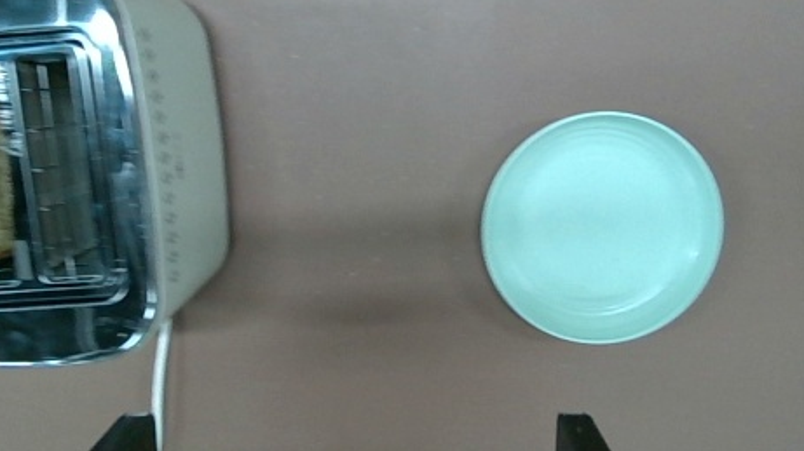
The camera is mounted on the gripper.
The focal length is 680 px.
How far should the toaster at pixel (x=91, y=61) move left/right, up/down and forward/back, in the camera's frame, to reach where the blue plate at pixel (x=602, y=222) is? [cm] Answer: Right by 35.4 centimetres, then down by 10.7 centimetres, then forward by 18.7 centimetres.
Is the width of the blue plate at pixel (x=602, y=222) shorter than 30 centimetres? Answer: Yes.
